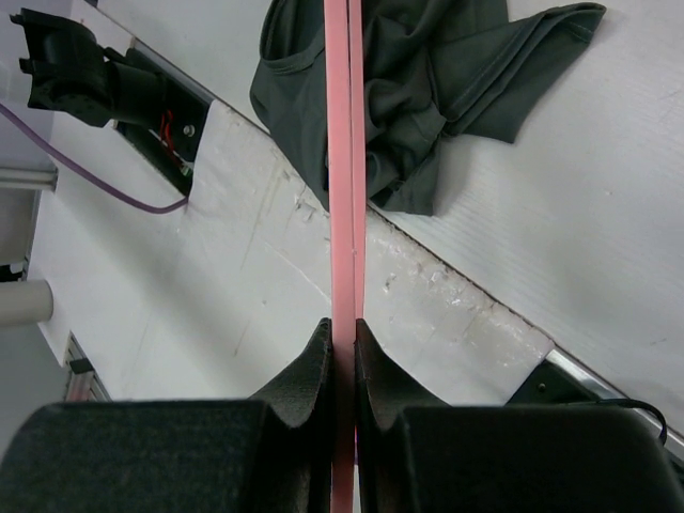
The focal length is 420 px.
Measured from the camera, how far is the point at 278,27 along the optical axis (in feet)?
1.041

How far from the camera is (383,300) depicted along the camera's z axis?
13.80 inches

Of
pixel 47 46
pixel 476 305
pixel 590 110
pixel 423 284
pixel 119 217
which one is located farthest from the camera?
pixel 119 217

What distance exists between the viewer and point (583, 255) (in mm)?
265

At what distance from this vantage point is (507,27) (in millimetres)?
271

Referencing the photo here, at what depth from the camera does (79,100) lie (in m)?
0.414

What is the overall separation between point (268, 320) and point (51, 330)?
0.603 metres

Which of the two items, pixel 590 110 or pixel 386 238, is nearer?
pixel 590 110

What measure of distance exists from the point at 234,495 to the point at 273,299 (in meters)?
0.407

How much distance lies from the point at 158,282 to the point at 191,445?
0.582 m

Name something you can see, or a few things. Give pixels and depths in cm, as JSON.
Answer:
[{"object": "shirt", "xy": [428, 87], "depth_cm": 29.0}]

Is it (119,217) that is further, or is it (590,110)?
(119,217)

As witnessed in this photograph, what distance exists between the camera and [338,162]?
4.72 inches

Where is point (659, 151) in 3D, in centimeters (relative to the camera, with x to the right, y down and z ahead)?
(17.8, -6.4, 23.8)

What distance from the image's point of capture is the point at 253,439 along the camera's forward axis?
0.034 meters

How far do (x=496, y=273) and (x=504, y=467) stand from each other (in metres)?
0.283

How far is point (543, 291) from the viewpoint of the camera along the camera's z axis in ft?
0.919

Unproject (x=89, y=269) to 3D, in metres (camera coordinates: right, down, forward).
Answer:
(-0.426, 0.011, 0.679)
